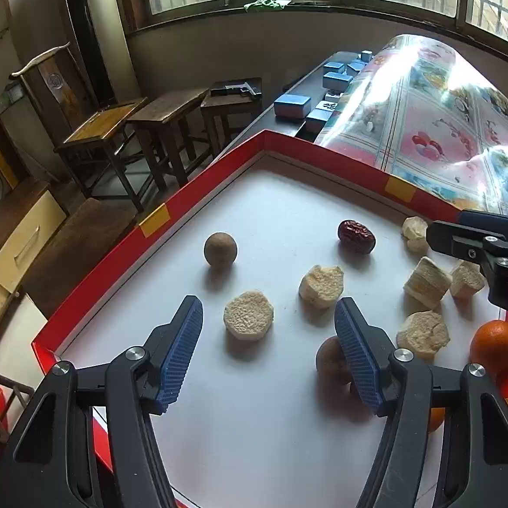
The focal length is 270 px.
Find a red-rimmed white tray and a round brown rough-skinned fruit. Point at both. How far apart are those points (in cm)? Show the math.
Red-rimmed white tray: pixel (250, 442), depth ~ 10.8 cm
Round brown rough-skinned fruit: pixel (221, 247), depth ~ 16.2 cm
Gap in the image plane ~ 10.0 cm
Depth gap = 16.2 - 10.8 = 5.4 cm
Straight-line distance = sqrt(gap in the image plane**2 + depth gap**2) = sqrt(10.0**2 + 5.4**2) = 11.4 cm
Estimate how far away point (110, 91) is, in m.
1.24
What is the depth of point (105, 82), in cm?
118.9
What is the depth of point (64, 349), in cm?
13.3
